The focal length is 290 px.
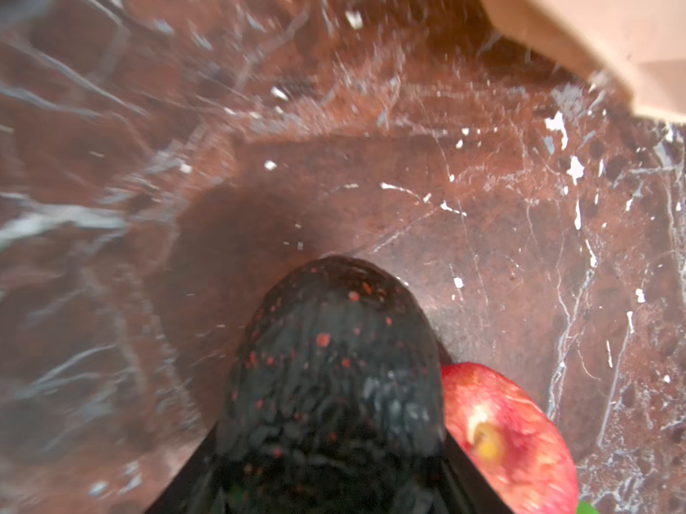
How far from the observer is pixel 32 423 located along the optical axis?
0.320 feet

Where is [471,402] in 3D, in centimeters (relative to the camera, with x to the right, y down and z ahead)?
(4.5, 4.8, 10.4)

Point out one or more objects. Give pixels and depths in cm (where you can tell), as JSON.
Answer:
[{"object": "counter", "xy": [498, 223], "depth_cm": 14.2}, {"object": "red apple", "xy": [507, 436], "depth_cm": 9.8}, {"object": "fruit bowl", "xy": [654, 58]}]

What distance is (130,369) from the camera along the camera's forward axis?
0.343ft

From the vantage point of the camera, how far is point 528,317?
0.151 meters

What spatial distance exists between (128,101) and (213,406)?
11.1cm

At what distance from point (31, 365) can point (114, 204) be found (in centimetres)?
6.0

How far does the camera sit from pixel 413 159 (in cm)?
12.8

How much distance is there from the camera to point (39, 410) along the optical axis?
3.85 inches

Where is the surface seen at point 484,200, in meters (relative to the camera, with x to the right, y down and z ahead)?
(0.066, -0.025, 0.139)

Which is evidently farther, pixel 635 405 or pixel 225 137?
pixel 635 405

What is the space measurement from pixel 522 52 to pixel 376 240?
0.107 meters

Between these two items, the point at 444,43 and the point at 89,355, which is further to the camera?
the point at 444,43

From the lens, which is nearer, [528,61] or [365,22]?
[365,22]

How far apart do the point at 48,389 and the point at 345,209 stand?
126mm

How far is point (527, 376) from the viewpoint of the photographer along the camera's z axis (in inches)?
6.07

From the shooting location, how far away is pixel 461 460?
0.227ft

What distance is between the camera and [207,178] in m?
0.106
